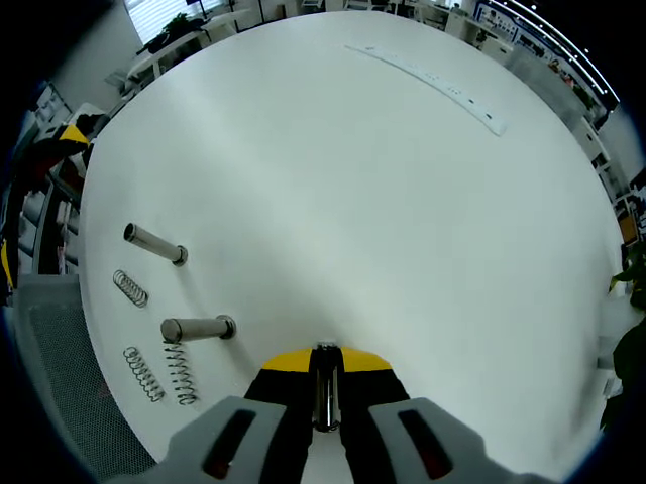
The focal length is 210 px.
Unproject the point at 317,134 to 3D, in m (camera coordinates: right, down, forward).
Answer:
(-0.009, -0.105, 0.174)

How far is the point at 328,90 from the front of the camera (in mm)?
198

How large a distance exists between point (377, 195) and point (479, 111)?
0.240 meters

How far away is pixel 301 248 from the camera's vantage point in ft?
0.470

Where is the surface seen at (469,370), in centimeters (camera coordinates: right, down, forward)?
(10.6, 9.0, 11.2)

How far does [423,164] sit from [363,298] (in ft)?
0.411

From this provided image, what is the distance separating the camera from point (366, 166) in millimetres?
161

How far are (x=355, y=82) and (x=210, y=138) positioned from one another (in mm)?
187

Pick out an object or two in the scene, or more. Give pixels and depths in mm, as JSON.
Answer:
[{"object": "standing pins", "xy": [155, 243], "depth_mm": 109}]

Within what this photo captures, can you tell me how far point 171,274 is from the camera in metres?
0.140

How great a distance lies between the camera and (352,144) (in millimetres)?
169

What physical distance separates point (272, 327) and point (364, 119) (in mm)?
200

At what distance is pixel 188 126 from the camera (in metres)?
0.195

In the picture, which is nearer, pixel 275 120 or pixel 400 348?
pixel 400 348

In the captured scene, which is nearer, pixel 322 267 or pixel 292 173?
pixel 322 267

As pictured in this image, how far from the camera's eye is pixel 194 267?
141 mm

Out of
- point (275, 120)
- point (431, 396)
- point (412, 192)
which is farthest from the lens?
point (275, 120)

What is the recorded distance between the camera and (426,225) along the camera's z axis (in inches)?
5.72
